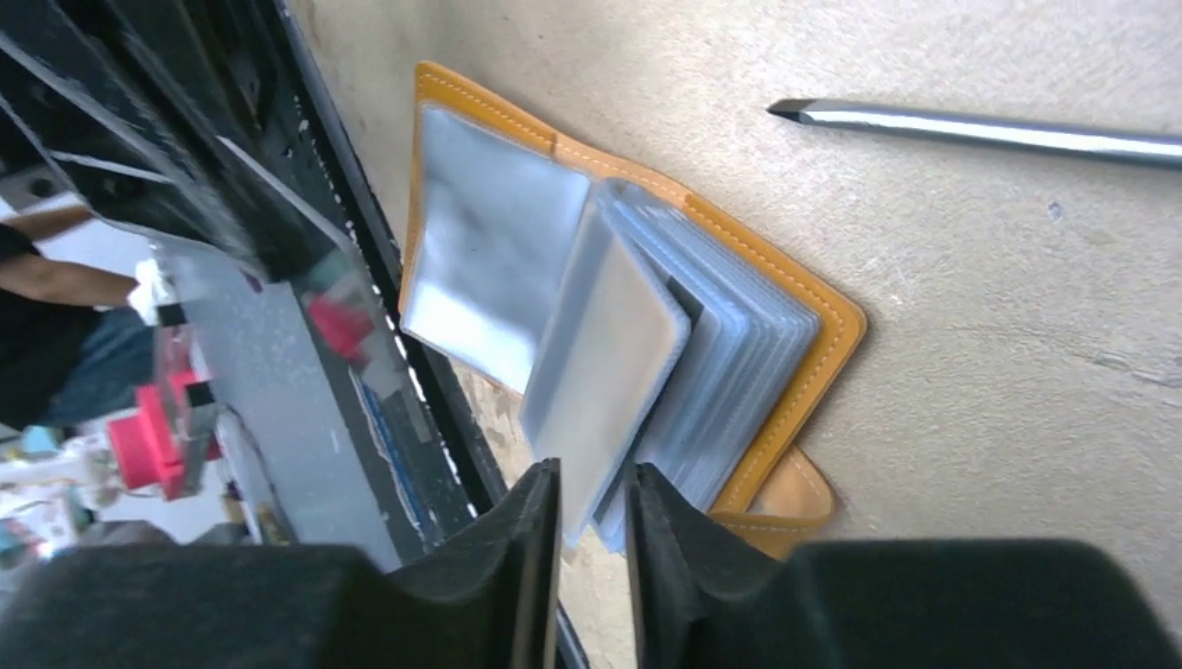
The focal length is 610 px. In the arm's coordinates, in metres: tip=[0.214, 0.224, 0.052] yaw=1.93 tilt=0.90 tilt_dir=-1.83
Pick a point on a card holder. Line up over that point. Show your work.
Card holder: pixel (481, 278)
Going straight down, the gripper lands at: (619, 438)
Gap right in the picture ≈ -0.078 m
Gap up in the picture ≈ 0.026 m
Picture right, in the arm's axes = (cos(yaw), sin(yaw)) = (cos(1.93), sin(1.93)) = (-0.352, 0.936)
Picture up, in the arm's axes = (-sin(yaw), cos(yaw)) = (-0.936, -0.352)
Move = gap right * picture right + gap up * picture up = -0.078 * (-0.352, 0.936) + 0.026 * (-0.936, -0.352) = (0.003, -0.082) m
New position = tip + move = (0.214, 0.224) + (0.003, -0.082) = (0.217, 0.142) m
Length of the move = sqrt(0.003^2 + (-0.082)^2) = 0.082 m
Already lined up (within 0.02 m)? 0.082 >= 0.02, so no
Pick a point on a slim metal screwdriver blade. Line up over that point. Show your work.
Slim metal screwdriver blade: pixel (1150, 149)
Going straight down, the gripper lands at: (619, 438)
Gap right in the picture ≈ 0.085 m
Gap up in the picture ≈ 0.072 m
Picture right, in the arm's axes = (cos(yaw), sin(yaw)) = (cos(1.93), sin(1.93)) = (-0.352, 0.936)
Picture up, in the arm's axes = (-sin(yaw), cos(yaw)) = (-0.936, -0.352)
Move = gap right * picture right + gap up * picture up = 0.085 * (-0.352, 0.936) + 0.072 * (-0.936, -0.352) = (-0.097, 0.054) m
New position = tip + move = (0.214, 0.224) + (-0.097, 0.054) = (0.117, 0.278) m
Length of the move = sqrt((-0.097)^2 + 0.054^2) = 0.111 m
Already lined up (within 0.02 m)? 0.111 >= 0.02, so no
